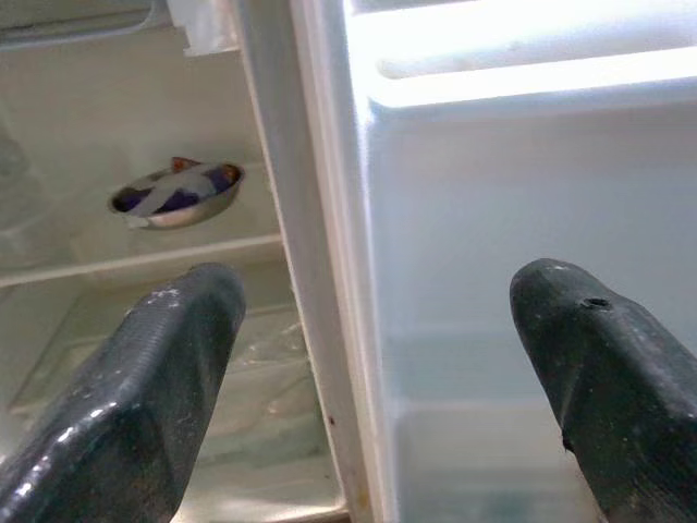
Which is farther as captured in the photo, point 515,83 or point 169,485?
point 515,83

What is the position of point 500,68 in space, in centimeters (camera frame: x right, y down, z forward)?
(6.2, -7.9, 17.9)

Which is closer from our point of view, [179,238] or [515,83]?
[515,83]

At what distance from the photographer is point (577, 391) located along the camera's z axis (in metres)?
0.077

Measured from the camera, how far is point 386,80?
186 millimetres

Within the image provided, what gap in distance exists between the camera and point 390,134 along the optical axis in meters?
0.202

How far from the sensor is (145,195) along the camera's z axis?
551 millimetres

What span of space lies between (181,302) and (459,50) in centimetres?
15.7

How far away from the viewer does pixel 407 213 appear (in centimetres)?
23.6

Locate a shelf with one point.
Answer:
[131, 263]

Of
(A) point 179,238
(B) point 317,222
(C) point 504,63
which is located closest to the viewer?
(C) point 504,63

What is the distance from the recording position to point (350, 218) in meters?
0.232

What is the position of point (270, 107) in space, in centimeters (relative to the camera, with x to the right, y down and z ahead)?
(-3.7, -7.3, 20.8)

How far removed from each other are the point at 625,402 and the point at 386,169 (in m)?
0.167

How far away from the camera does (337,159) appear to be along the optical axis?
0.684 ft

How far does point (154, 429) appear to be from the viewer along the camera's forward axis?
0.062 meters

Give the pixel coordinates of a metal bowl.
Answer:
(173, 197)

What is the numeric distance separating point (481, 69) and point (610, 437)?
155 millimetres

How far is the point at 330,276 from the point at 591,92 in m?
0.157
